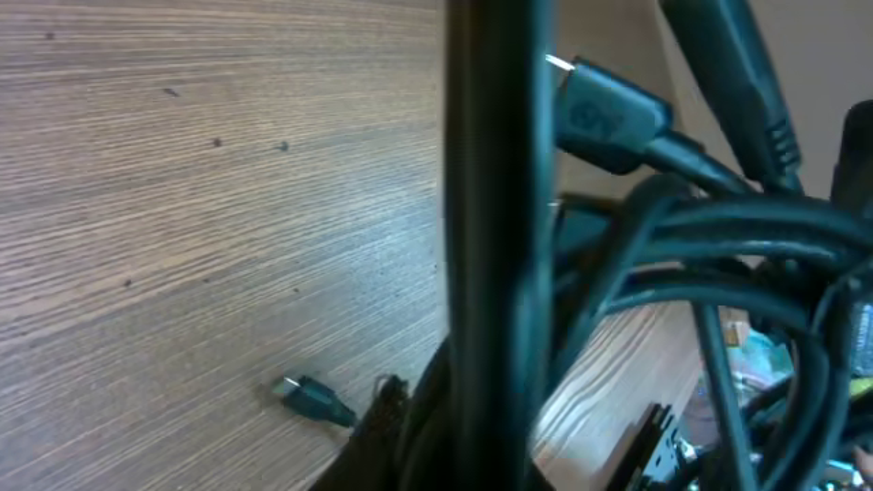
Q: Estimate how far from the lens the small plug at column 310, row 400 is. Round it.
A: roughly 25 cm
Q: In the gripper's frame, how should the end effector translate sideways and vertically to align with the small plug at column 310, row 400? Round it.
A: 7 cm to the left, then 12 cm down
